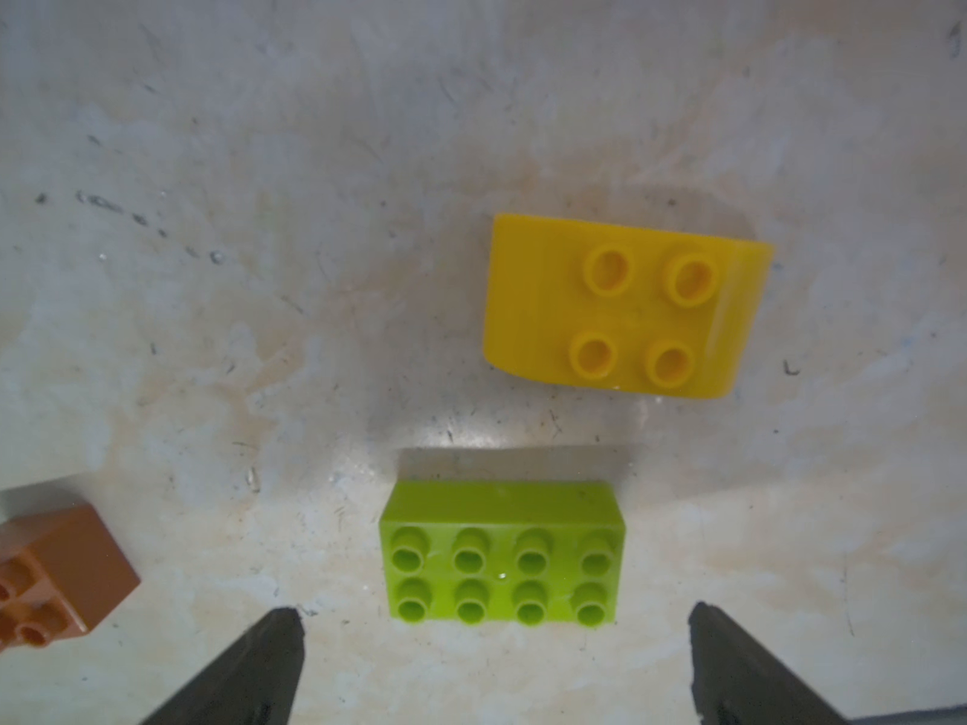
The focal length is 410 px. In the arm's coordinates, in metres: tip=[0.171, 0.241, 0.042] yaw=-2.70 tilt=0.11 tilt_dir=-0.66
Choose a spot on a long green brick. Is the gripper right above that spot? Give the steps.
Long green brick: pixel (494, 550)
Spot straight below the gripper: (502, 573)
Gap right in the image ≈ -0.002 m
Gap up in the image ≈ 0.007 m
Image right, in the arm's axes = (cos(yaw), sin(yaw)) = (cos(-2.70), sin(-2.70)) = (-0.904, -0.427)
Image up, in the arm's axes = (-sin(yaw), cos(yaw)) = (0.427, -0.904)
Move = gap right * image right + gap up * image up = -0.002 * (-0.904, -0.427) + 0.007 * (0.427, -0.904) = (0.005, -0.005) m
New position = tip + move = (0.171, 0.241) + (0.005, -0.005) = (0.176, 0.236) m
Distance to move = sqrt(0.005^2 + (-0.005)^2) = 0.007 m
Lined up (within 0.02 m)? 0.007 < 0.02, so yes
